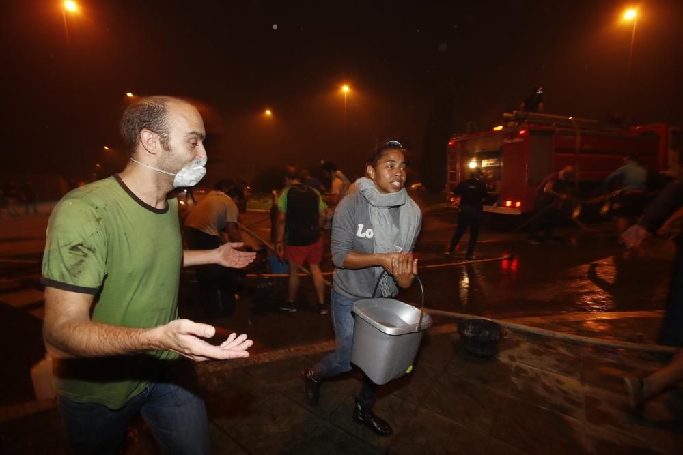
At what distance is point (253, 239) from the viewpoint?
31.6ft

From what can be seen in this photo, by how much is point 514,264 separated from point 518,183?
426 cm

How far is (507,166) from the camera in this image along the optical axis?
10.8 meters

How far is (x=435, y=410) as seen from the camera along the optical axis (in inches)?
109

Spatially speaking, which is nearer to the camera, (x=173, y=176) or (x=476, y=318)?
(x=173, y=176)

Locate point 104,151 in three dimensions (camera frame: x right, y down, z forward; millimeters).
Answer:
(-3333, -1068, 4707)

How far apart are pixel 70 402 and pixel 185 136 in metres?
1.35

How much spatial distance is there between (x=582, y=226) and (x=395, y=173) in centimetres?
1115

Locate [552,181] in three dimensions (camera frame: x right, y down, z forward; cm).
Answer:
(591, -130, 938)

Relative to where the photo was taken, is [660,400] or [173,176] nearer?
[173,176]

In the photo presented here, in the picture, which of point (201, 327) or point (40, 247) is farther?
point (40, 247)

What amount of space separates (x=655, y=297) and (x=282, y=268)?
20.0 ft

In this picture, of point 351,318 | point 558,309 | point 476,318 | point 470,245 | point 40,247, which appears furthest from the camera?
point 40,247

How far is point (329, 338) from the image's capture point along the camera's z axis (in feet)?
13.4

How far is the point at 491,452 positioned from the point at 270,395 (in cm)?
180

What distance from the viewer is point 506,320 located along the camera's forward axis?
4.29 metres

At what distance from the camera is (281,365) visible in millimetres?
3432

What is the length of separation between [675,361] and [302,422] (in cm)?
303

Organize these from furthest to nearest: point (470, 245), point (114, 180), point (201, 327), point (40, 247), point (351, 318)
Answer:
1. point (40, 247)
2. point (470, 245)
3. point (351, 318)
4. point (114, 180)
5. point (201, 327)

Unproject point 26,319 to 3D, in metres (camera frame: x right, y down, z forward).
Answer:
(-4.66, 1.36, 4.94)

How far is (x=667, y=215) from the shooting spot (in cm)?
325

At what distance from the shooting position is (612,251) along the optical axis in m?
8.16

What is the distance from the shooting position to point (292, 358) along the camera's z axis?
358 centimetres
